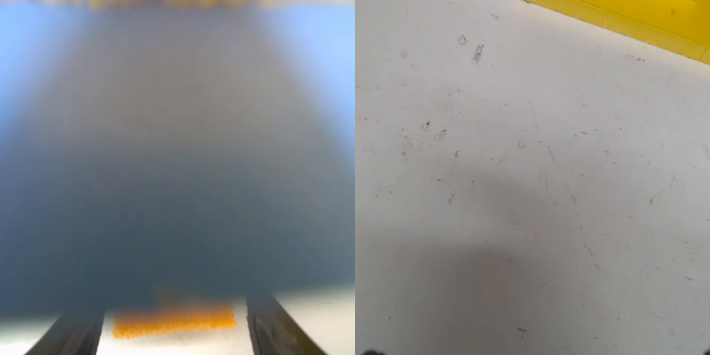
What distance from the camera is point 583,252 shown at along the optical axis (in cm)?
17.8

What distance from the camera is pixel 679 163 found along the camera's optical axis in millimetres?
200

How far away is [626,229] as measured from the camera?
0.605ft

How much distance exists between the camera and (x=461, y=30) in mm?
204

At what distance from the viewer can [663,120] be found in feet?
0.677

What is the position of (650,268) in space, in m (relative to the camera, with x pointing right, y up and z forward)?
(0.052, -0.036, 0.181)

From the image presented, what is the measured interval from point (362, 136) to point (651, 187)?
0.133m

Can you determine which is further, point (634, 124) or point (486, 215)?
point (634, 124)

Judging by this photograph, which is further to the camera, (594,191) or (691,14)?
(691,14)

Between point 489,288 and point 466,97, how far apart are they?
0.270 ft

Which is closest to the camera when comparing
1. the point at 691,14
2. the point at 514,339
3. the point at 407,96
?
the point at 514,339

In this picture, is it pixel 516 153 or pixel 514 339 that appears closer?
pixel 514 339

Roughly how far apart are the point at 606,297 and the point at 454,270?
2.51 inches

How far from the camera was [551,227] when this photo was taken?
179 mm

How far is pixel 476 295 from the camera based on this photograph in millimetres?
165

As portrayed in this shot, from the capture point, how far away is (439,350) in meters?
0.158

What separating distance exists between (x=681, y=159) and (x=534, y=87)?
81mm

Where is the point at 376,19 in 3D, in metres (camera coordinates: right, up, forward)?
(-0.077, 0.074, 0.197)

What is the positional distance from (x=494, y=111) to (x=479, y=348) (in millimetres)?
95

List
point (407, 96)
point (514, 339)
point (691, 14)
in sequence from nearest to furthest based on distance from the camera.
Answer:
1. point (514, 339)
2. point (407, 96)
3. point (691, 14)

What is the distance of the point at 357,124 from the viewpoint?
179 millimetres

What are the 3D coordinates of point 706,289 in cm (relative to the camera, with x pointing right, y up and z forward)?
(7.6, -4.5, 18.2)

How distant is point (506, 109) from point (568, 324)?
0.093m
